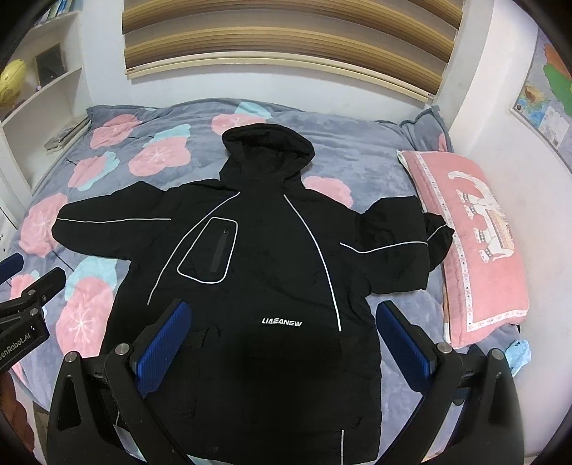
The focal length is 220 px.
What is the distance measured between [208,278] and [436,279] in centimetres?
58.8

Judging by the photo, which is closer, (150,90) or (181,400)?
(181,400)

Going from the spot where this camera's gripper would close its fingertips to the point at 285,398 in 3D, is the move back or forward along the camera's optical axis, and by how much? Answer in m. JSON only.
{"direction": "forward", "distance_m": 0.175}

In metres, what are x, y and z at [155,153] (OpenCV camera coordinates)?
(-0.479, -0.307, 0.659)

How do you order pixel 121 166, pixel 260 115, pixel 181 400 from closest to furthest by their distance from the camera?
1. pixel 181 400
2. pixel 121 166
3. pixel 260 115

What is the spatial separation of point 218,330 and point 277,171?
0.469 meters

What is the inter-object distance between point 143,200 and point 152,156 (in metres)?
0.242

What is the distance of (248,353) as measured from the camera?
358 mm

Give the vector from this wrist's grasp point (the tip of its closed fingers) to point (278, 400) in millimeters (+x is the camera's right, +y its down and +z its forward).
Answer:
(-14, 243, 171)

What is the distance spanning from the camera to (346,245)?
512 millimetres

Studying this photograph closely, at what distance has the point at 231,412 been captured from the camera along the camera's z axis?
10.92 inches

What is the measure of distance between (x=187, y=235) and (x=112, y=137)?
77.6 cm

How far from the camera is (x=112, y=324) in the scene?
0.333 meters

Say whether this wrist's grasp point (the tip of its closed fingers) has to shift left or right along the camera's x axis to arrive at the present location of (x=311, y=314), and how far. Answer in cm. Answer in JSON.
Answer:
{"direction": "right", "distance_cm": 4.9}

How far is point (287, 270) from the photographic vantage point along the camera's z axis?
1.555 ft

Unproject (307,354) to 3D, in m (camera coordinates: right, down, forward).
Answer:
(0.039, 0.216, 0.365)

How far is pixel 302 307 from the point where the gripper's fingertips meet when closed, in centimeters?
31.8

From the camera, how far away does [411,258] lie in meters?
0.426

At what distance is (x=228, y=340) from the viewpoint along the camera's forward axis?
370 millimetres

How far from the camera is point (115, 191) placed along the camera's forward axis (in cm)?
52.6

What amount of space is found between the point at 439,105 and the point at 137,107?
1480 millimetres

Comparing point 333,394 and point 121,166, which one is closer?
point 333,394

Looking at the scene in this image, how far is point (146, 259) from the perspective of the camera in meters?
0.436

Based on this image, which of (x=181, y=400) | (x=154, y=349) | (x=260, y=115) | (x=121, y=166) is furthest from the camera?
(x=260, y=115)

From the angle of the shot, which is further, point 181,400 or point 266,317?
point 266,317

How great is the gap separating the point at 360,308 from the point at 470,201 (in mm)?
552

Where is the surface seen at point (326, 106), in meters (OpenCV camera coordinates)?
(0.188, -0.605, 0.878)
